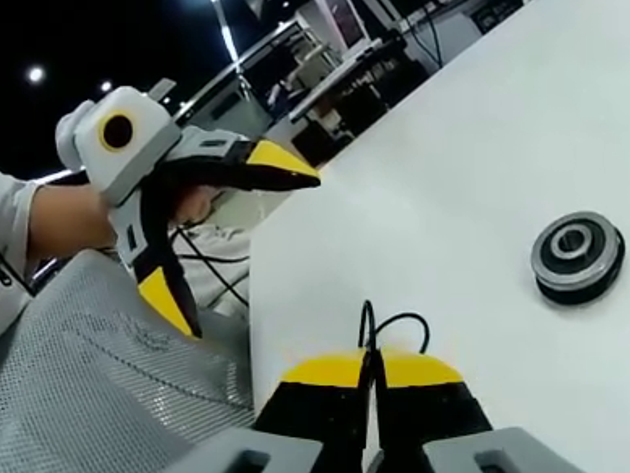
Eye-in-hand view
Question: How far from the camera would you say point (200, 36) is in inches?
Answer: 152.4 inches

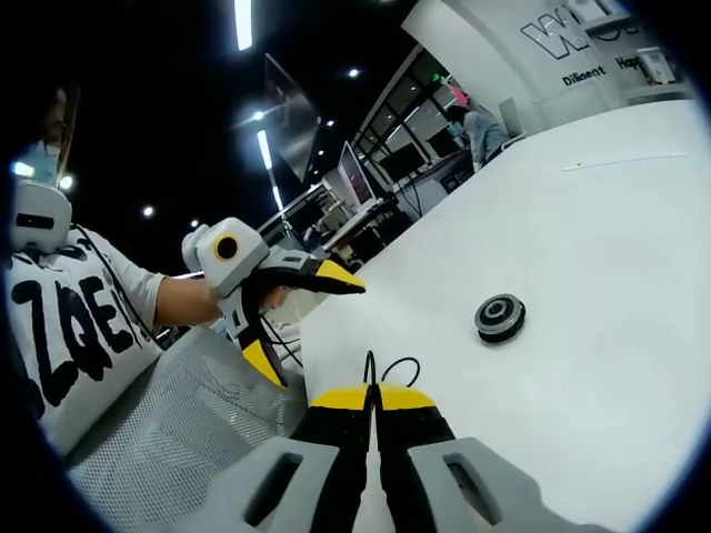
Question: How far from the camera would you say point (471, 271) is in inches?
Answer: 11.0 inches

